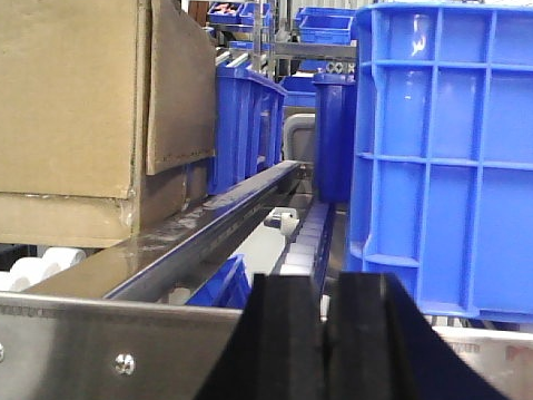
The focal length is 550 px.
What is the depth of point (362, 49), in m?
0.320
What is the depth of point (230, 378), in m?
0.082
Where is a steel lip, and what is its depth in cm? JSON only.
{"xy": [67, 349], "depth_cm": 24.2}
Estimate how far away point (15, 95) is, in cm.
38.9
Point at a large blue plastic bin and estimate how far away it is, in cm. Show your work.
Position in the image: (513, 161)
Endpoints: (511, 321), (524, 7)
Apparent span = sqrt((524 - 511)**2 + (321 - 7)**2) = 314 px
Physical span ~ 17.6 cm
Depth = focal length * physical span / apparent span = 550 * 17.6 / 314 = 30.8 cm
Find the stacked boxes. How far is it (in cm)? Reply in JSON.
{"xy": [67, 91], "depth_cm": 39.4}
